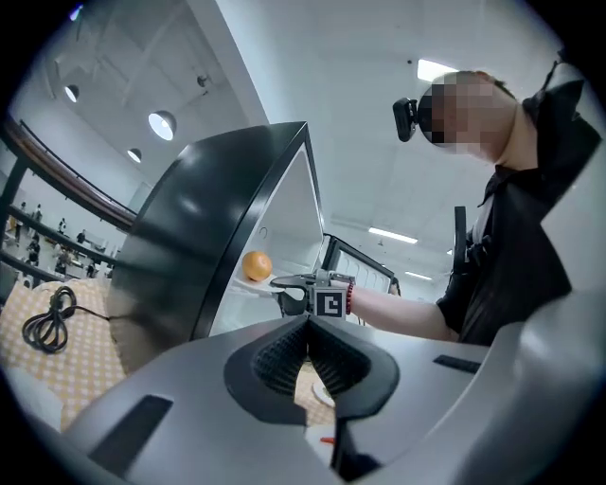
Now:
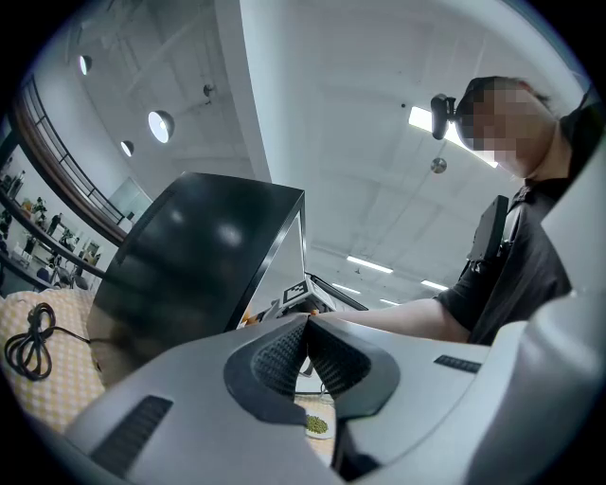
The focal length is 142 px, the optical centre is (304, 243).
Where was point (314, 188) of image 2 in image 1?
[327, 161]
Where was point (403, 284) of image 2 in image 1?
[429, 255]
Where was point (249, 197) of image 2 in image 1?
[249, 140]
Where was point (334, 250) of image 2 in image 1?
[355, 223]
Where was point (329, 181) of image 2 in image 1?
[341, 151]
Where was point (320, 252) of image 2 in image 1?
[341, 227]
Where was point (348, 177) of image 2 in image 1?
[362, 144]
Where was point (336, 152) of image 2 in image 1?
[345, 119]
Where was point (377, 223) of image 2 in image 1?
[397, 190]
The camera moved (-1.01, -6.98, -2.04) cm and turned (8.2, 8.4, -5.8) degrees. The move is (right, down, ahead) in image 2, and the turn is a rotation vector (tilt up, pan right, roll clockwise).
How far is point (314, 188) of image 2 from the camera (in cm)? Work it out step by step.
In image 1: (327, 161)
Lens distortion: too large to triangulate
Depth by eye ≈ 298.9 cm
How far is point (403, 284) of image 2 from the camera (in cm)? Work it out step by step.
In image 1: (429, 255)
Lens distortion: too large to triangulate
Depth by eye ≈ 455.0 cm
